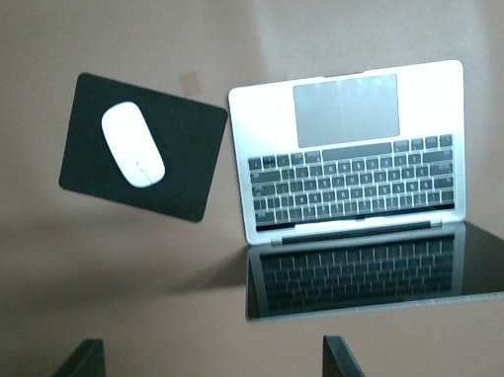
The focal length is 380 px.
what length is the silver-grey laptop seen at x=356, y=154
Answer in a sentence. My estimate is 30.3 centimetres.
how wide the silver-grey laptop seen at x=356, y=154 is? Tell me briefly. Approximately 21.5 centimetres.
what depth is the silver-grey laptop seen at x=356, y=154 at
Answer in a sentence. Its depth is about 51.0 centimetres.
